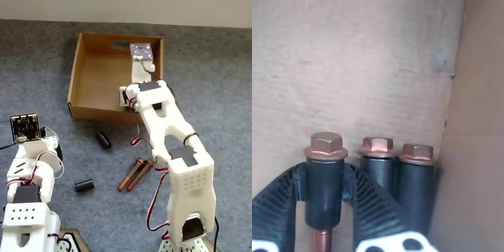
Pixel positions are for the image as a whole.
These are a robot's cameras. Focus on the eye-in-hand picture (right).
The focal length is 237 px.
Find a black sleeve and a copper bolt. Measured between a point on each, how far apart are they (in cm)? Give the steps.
Black sleeve: at (324, 191), depth ~ 11.4 cm
Copper bolt: at (326, 146), depth ~ 11.2 cm
Gap across the image ~ 2.2 cm
Depth gap = 11.4 - 11.2 = 0.2 cm
Total distance = sqrt(gap across the image**2 + depth gap**2) = sqrt(2.2**2 + 0.2**2) = 2.2 cm
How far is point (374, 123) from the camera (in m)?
0.159
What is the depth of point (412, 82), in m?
0.158
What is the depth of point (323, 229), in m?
0.118
